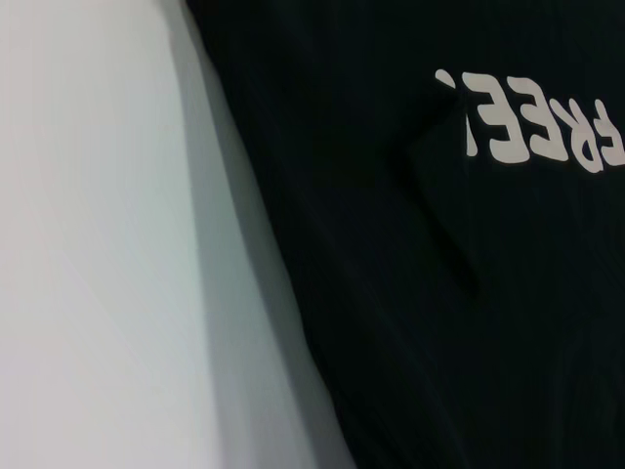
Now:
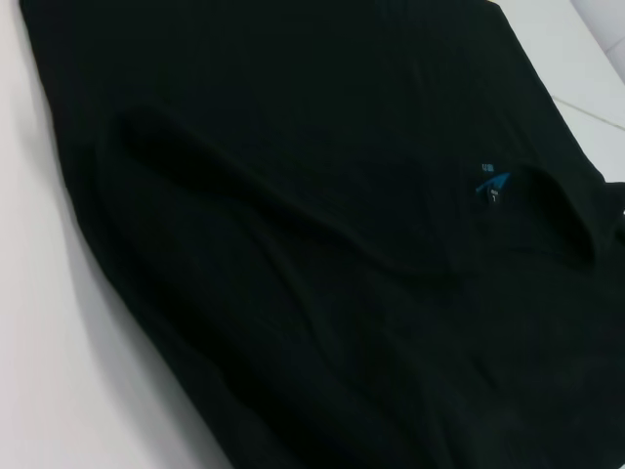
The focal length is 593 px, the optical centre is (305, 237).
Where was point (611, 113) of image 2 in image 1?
out of view
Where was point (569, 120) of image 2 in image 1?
out of view
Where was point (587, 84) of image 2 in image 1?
out of view
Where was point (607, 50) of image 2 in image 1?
out of view
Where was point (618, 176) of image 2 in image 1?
out of view
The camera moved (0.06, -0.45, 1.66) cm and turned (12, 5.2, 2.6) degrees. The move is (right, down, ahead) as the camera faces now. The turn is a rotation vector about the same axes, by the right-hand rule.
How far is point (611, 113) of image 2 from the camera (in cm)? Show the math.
Same point in image 1: out of view, so can't triangulate
Depth by eye ≈ 72.0 cm
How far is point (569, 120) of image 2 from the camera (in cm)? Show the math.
Same point in image 1: out of view, so can't triangulate
Depth by eye ≈ 59.7 cm
